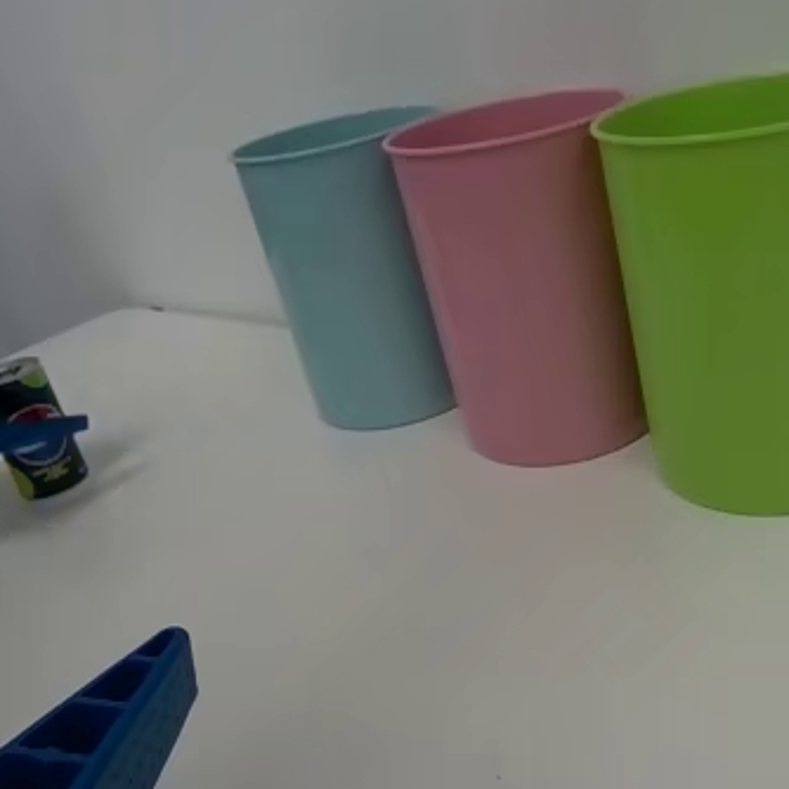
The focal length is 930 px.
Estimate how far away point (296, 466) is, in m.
0.70
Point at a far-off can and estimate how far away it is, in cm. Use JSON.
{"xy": [50, 475], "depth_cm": 72.7}
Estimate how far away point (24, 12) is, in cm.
96.4
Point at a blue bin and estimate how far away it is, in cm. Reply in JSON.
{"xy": [353, 272], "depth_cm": 66.1}
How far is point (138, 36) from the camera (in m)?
0.88
